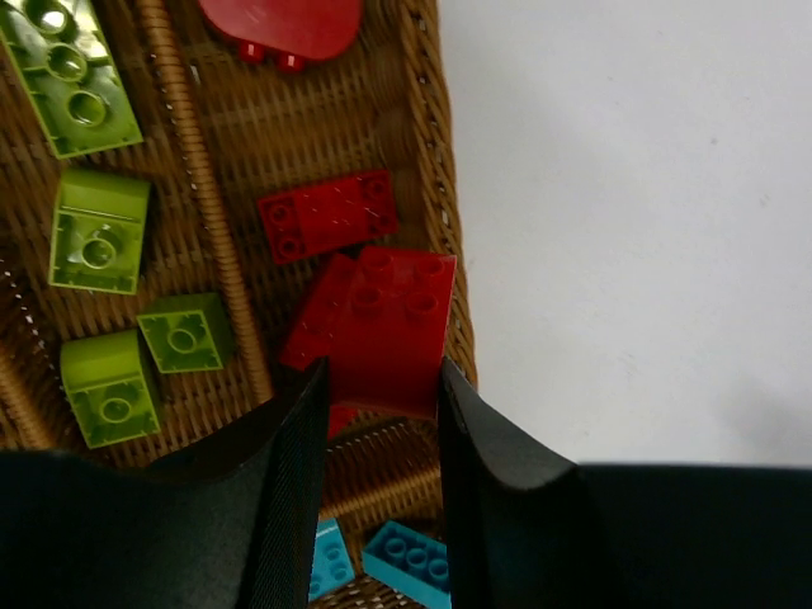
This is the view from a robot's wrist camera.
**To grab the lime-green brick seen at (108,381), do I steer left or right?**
left

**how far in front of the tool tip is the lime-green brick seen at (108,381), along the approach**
3.2 cm

